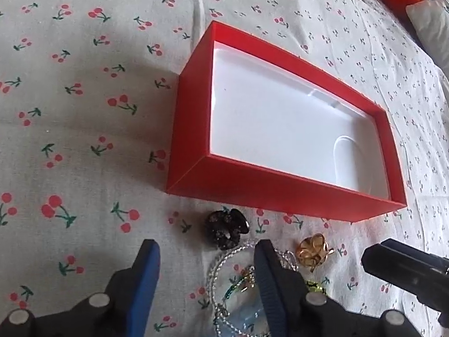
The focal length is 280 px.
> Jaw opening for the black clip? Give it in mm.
23
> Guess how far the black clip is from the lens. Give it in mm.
151
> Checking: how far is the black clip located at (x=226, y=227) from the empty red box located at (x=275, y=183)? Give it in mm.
37
